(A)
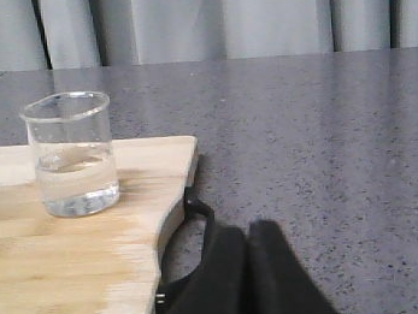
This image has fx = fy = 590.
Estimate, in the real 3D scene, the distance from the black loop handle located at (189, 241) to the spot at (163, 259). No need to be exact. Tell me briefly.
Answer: My estimate is 0.02 m.
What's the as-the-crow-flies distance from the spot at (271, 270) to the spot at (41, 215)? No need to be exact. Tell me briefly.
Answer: ~0.28 m
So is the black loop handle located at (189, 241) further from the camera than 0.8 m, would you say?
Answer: Nope
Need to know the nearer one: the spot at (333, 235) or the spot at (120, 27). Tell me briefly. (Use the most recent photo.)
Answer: It looks like the spot at (333, 235) is nearer.
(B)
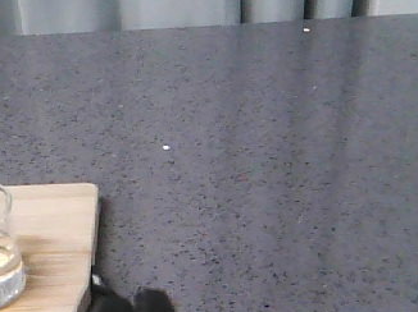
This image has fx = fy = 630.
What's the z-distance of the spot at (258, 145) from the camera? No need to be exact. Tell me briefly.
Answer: Close to 0.51 m.
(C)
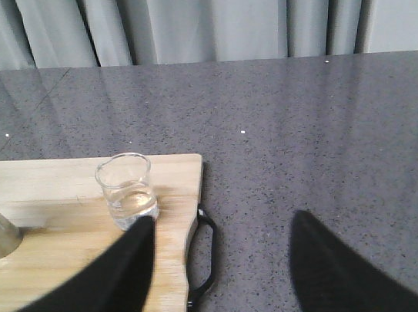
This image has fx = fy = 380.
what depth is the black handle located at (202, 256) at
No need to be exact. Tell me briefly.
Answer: About 0.35 m from the camera.
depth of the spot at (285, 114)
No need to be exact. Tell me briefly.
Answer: It's roughly 0.54 m from the lens.
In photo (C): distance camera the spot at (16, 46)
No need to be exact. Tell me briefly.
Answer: The camera is 0.71 m from the spot at (16, 46).
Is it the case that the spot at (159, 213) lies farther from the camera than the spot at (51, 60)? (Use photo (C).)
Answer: Nope
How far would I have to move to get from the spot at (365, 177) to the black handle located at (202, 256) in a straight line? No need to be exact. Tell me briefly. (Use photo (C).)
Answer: roughly 0.20 m
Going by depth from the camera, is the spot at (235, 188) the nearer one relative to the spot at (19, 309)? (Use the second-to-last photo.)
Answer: Nope
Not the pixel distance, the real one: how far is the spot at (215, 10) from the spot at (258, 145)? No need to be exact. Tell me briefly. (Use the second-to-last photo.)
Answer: They're about 0.25 m apart.
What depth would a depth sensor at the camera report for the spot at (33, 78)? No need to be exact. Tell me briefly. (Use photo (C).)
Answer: Somewhere near 0.70 m.
